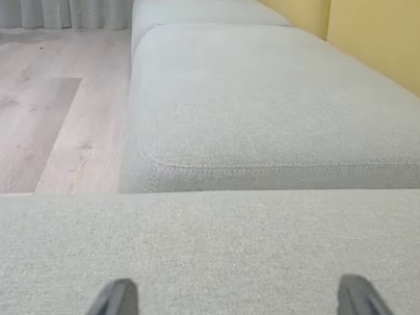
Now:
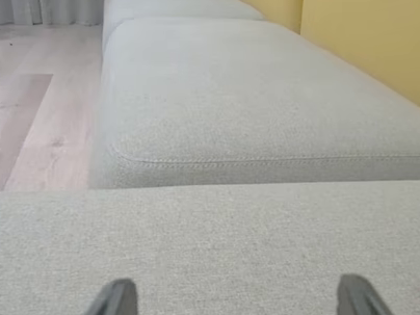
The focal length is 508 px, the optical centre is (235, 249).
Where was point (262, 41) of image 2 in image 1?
[289, 47]
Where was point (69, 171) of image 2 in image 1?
[97, 173]
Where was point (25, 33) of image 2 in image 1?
[55, 37]
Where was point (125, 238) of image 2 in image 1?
[160, 241]
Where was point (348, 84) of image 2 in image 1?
[375, 92]
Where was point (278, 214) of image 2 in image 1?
[307, 220]
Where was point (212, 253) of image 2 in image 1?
[244, 257]
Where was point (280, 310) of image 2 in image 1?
[310, 313]
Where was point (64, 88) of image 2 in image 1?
[93, 92]
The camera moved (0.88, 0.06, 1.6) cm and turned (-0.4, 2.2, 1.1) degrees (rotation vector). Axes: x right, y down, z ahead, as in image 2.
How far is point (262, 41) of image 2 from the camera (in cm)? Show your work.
Match in image 1: (289, 47)
Lens distortion: small
With the camera's turn undone = (289, 47) rotated by (0.4, -2.2, -1.1) degrees = (266, 43)
Parallax in x = 266 - 262 = 4 px, too small to triangulate
Estimated depth ≈ 122.7 cm
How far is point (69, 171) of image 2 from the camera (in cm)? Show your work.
Match in image 1: (97, 173)
Lens distortion: small
With the camera's turn undone = (97, 173) rotated by (0.4, -2.2, -1.1) degrees = (74, 171)
Parallax in x = 74 - 69 = 5 px, too small to triangulate
Estimated depth ≈ 142.5 cm
